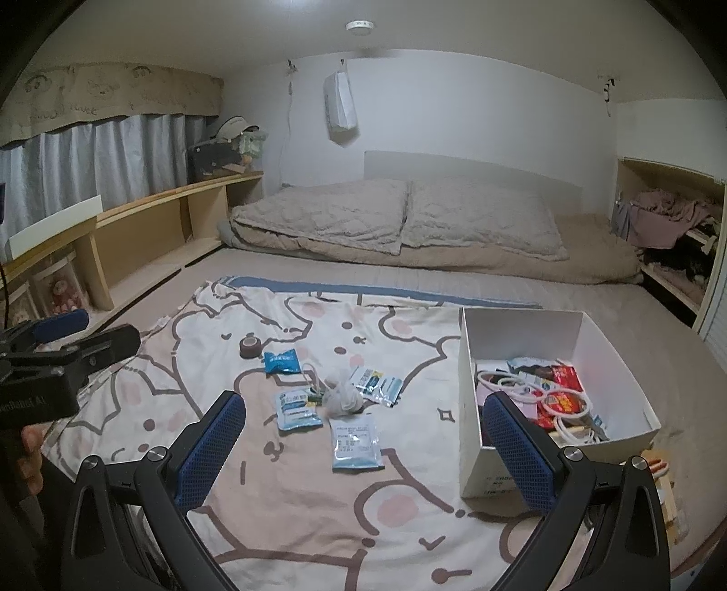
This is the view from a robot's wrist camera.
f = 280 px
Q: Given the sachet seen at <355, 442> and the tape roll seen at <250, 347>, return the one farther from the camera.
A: tape roll
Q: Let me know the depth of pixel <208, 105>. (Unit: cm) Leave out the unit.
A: 102.2
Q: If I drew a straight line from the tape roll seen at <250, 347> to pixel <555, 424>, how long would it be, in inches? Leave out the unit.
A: 21.2
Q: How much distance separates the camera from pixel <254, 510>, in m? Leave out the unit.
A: 0.249
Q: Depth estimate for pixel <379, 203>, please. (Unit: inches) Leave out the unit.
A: 41.7
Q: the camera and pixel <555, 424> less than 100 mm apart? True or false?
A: False
